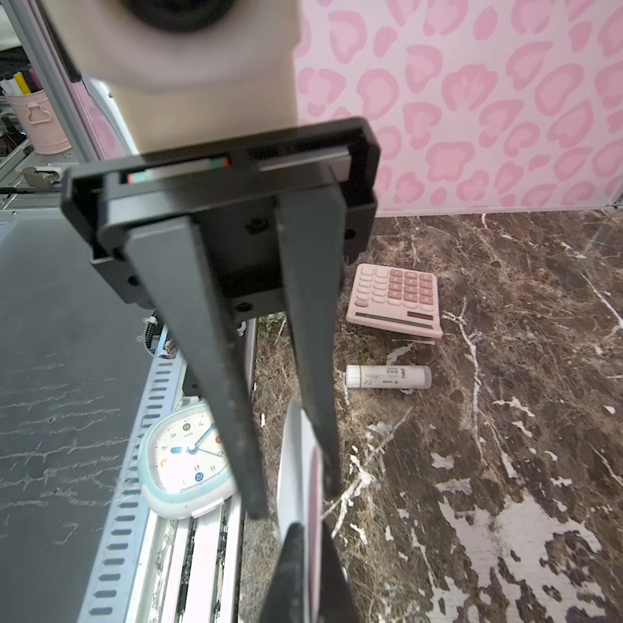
Input: If this photo were mirrored horizontally, would the pink calculator at column 393, row 297 appear to the left or right of the alarm clock at column 186, row 474?
(1) right
(2) left
Output: 2
Input: If you rotated this photo by 180 degrees, would the alarm clock at column 186, row 474 be the lower of the two, compared with the pink calculator at column 393, row 297?
(1) yes
(2) no
Output: 2
Input: For the white glue stick at column 369, row 377 to stay on its side of the gripper but get farther away, must it move right or left in the camera's view?
(1) left
(2) right
Output: 2
Input: If the wrist rolled 180 degrees so the camera is upside down, would the alarm clock at column 186, row 474 show up to the right or left of the pink calculator at column 393, row 297?
(1) right
(2) left
Output: 1
